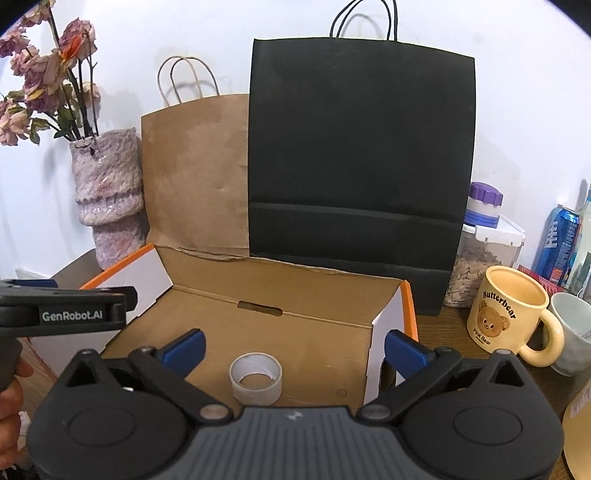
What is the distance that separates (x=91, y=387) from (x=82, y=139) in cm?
42.7

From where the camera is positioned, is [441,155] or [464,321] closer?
[441,155]

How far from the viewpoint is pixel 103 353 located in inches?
9.74

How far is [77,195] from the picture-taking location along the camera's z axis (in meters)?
0.33

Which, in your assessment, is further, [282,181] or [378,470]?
[282,181]

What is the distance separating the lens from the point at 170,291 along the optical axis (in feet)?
1.20

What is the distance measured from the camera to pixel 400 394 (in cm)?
6.3

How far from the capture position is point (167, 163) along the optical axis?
0.36 m

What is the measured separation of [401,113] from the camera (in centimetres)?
23.8

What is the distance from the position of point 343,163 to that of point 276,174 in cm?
7.5

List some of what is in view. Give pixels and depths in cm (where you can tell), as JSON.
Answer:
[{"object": "cardboard box", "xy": [280, 295], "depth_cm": 32.5}, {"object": "white tape roll", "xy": [255, 382]}]

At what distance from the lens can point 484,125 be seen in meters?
0.31

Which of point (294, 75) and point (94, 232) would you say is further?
point (94, 232)

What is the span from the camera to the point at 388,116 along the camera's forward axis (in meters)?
0.24

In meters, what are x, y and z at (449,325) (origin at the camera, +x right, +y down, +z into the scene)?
(0.197, 0.075, 0.308)

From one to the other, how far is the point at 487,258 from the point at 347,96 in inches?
10.30

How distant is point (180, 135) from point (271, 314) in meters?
0.28

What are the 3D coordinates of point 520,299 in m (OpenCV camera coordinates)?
(0.294, 0.042, 0.268)
